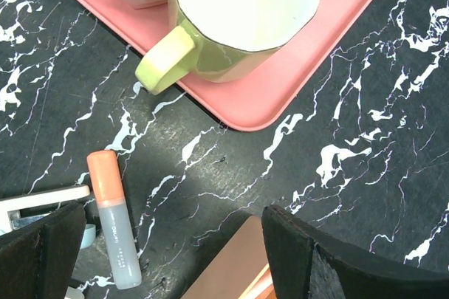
Suppose each object is pasted where the other one was. Is the yellow-green cup located at (232, 27) now to the right or left of the lip-balm tube located at (101, 159)? Left
Is the claim 'the yellow-green cup located at (232, 27) is nearer the camera than the lip-balm tube located at (101, 159)' false? No
To push the yellow-green cup located at (232, 27) toward the lip-balm tube located at (101, 159), should I put my hand on the right or left side of the yellow-green cup located at (232, 27), as seen from the camera? Right
Adding atmospheric haze in post, where far objects fade toward gray, which of the lip-balm tube located at (101, 159) or the yellow-green cup located at (232, 27) would keep more of its original color? The yellow-green cup
